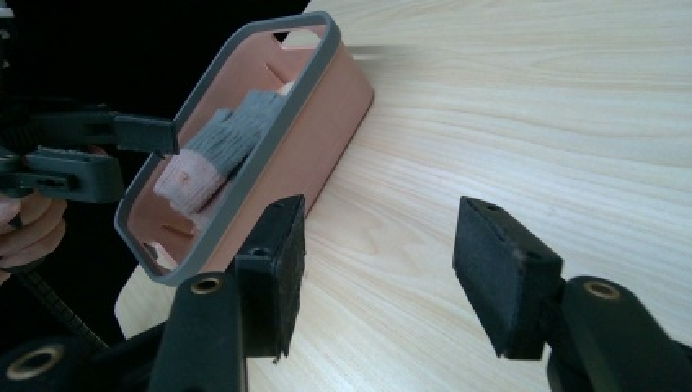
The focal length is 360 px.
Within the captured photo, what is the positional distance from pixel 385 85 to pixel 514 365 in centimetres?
26.9

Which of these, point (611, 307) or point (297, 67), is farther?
point (297, 67)

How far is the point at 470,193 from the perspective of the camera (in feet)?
0.834

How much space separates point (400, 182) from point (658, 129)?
0.543ft

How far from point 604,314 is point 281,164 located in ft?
0.850

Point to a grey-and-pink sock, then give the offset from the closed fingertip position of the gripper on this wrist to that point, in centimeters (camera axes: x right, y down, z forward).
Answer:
[217, 151], offset (-13.3, -5.0, 23.2)

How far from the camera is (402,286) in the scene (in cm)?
25.3

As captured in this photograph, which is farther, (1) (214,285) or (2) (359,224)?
(2) (359,224)

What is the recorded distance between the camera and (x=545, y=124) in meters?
0.244

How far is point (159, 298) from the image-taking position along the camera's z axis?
430mm

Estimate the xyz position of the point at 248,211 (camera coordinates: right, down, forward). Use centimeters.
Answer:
(-7.8, 1.3, 28.6)

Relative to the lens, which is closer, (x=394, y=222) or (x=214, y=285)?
(x=214, y=285)

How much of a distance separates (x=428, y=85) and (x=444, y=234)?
0.148 meters

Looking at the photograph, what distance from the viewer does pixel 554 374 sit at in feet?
0.213

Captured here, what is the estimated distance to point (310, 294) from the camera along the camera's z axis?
0.974 ft

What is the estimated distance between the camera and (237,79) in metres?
0.435

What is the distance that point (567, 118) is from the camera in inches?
9.34

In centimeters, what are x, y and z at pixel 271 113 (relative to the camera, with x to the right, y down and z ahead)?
(-7.4, -8.3, 35.8)
